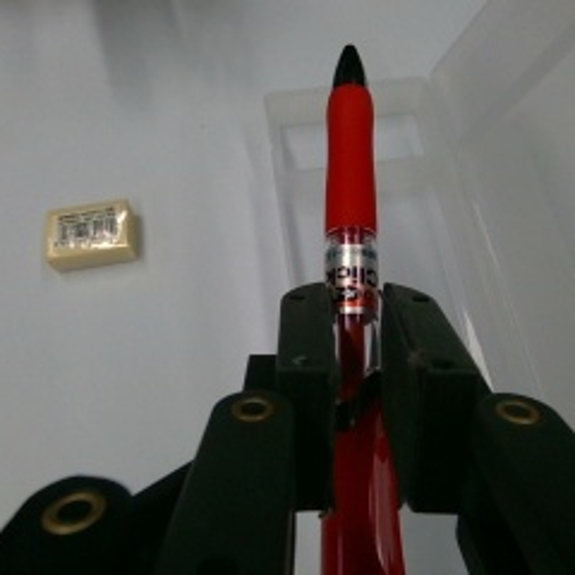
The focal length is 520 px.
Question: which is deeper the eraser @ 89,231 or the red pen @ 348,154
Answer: eraser

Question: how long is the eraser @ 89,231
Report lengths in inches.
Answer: 1.3

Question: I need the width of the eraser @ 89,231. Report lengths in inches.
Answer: 0.9

